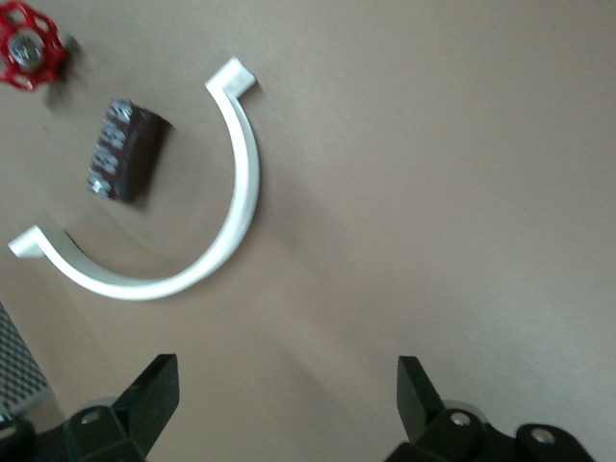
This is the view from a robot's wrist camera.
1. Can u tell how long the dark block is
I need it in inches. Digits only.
2.3
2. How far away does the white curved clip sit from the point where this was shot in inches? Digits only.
9.2
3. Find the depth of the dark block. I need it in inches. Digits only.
9.0
